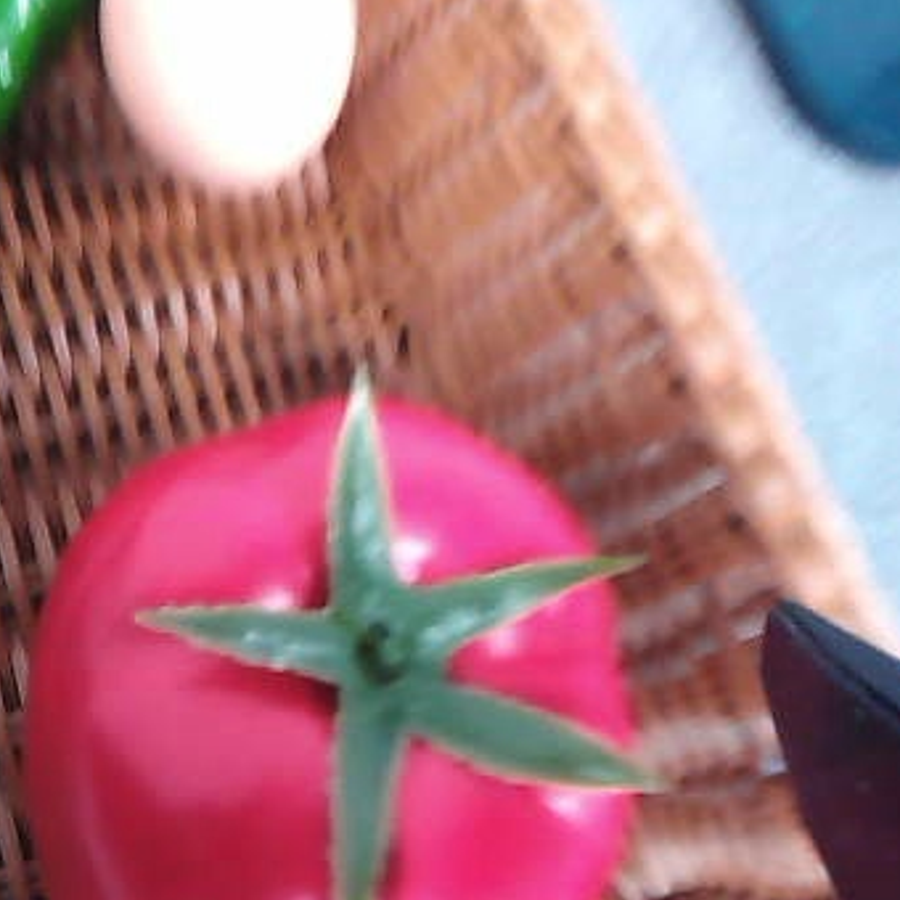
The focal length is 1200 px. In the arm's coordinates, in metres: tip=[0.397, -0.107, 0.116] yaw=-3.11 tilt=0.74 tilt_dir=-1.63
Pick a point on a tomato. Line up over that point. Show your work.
Tomato: pixel (332, 734)
Where the gripper would land: (328, 652)
Gap right in the picture ~ 0.001 m
Gap up in the picture ~ -0.009 m
Picture right, in the arm's axes = (cos(yaw), sin(yaw)) = (cos(-3.11), sin(-3.11)) = (-1.000, -0.032)
Picture up, in the arm's axes = (-sin(yaw), cos(yaw)) = (0.032, -1.000)
Move = gap right * picture right + gap up * picture up = 0.001 * (-1.000, -0.032) + (-0.009) * (0.032, -1.000) = (-0.001, 0.009) m
New position = tip + move = (0.397, -0.107) + (-0.001, 0.009) = (0.396, -0.098) m
Distance to move = sqrt((-0.001)**2 + 0.009**2) = 0.009 m
Lined up before the move (within 0.02 m)? 0.009 < 0.02, so yes
